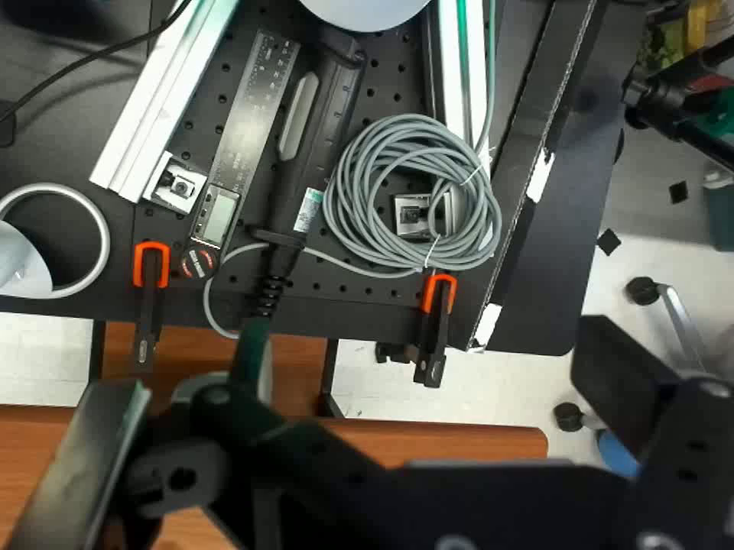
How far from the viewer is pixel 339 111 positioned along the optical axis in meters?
0.483

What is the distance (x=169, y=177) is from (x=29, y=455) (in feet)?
0.876

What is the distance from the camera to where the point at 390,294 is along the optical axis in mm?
553

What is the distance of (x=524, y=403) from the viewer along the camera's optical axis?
1642mm

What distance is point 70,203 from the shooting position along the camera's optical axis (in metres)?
0.459

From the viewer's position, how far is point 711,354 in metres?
1.904

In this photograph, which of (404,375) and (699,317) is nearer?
(404,375)

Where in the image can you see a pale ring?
(105, 241)

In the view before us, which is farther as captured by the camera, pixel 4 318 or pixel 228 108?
pixel 4 318

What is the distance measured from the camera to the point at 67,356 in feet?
3.847

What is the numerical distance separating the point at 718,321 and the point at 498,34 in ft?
5.663

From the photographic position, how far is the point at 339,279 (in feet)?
1.750

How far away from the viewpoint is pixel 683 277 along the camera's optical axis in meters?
1.825

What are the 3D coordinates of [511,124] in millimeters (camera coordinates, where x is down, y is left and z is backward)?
(-150, -142, -566)

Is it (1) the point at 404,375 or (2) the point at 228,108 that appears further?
(1) the point at 404,375

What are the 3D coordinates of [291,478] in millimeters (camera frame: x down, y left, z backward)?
(32, 12, -88)

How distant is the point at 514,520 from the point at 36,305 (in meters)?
0.488

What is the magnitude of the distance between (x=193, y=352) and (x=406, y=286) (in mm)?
440
